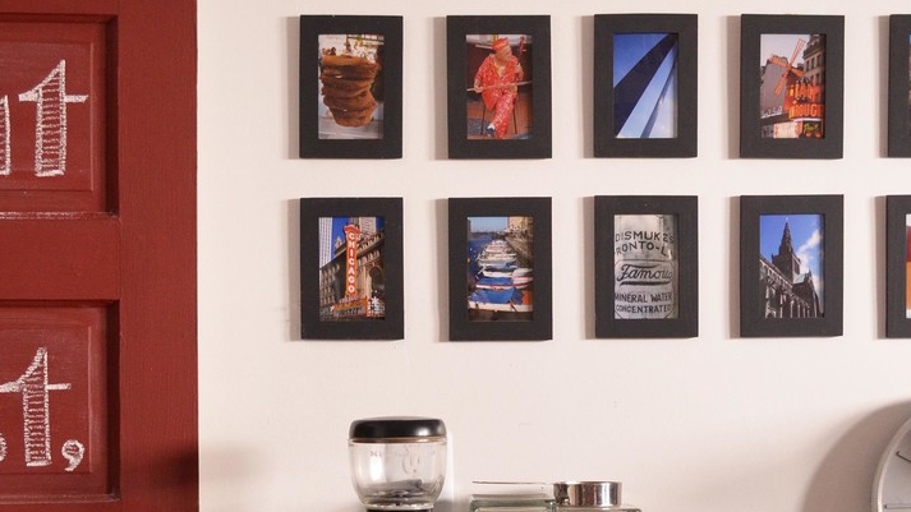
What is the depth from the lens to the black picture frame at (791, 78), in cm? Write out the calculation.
Opposite edges: (792, 15), (792, 159)
True span parallel to the image plane ≈ 23.0 cm
Span in pixels = 159 - 15 = 144 px
Focal length ≈ 1220 px
Depth = focal length * true span / span in pixels = 1220 * 23.0 / 144 = 194.9 cm
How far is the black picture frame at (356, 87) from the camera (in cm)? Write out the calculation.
Opposite edges: (350, 15), (350, 158)
True span parallel to the image plane ≈ 22.6 cm
Span in pixels = 158 - 15 = 143 px
Depth = focal length * true span / span in pixels = 1220 * 22.6 / 143 = 192.8 cm
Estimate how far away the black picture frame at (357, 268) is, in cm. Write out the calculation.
Opposite edges: (351, 197), (351, 339)
True span parallel to the image plane ≈ 22.5 cm
Span in pixels = 339 - 197 = 142 px
Depth = focal length * true span / span in pixels = 1220 * 22.5 / 142 = 193.3 cm
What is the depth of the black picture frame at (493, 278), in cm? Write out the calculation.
Opposite edges: (499, 197), (499, 341)
True span parallel to the image plane ≈ 22.9 cm
Span in pixels = 341 - 197 = 144 px
Depth = focal length * true span / span in pixels = 1220 * 22.9 / 144 = 194.0 cm
